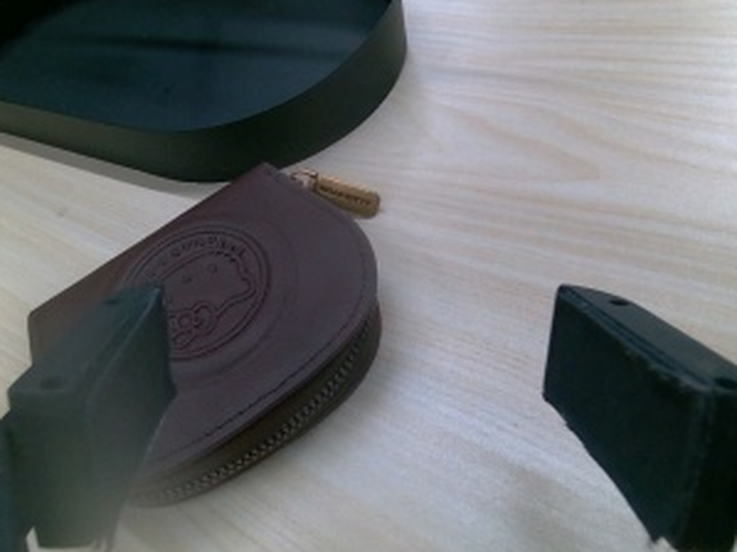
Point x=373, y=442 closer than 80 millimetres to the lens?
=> No.
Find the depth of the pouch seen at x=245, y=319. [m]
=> 0.150
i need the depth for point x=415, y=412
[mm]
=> 155
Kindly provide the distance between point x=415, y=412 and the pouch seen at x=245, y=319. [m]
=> 0.056
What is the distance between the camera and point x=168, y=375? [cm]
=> 9.3
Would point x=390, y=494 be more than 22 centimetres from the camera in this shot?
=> No.
